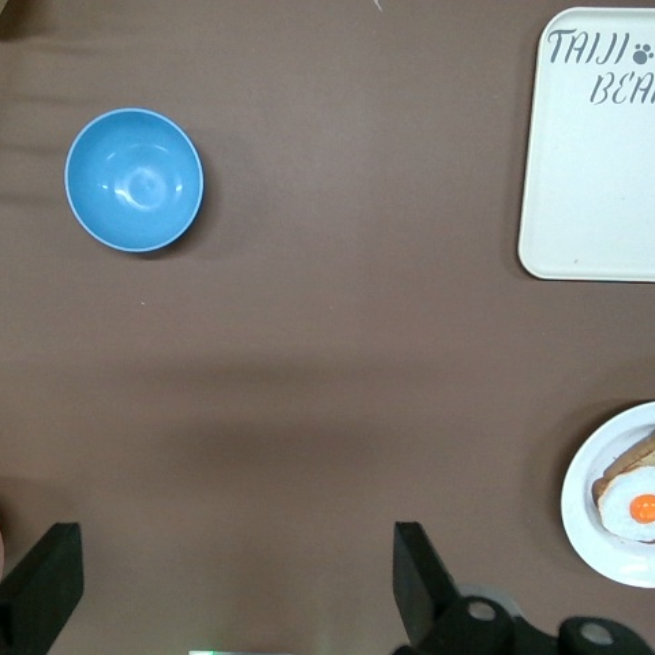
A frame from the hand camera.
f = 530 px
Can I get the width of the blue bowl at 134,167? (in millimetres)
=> 135 millimetres
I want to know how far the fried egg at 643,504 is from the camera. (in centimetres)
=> 57.3 centimetres
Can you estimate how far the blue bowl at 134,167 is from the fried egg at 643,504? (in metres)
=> 0.655 metres
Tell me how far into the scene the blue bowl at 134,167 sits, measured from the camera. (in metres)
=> 0.543 metres
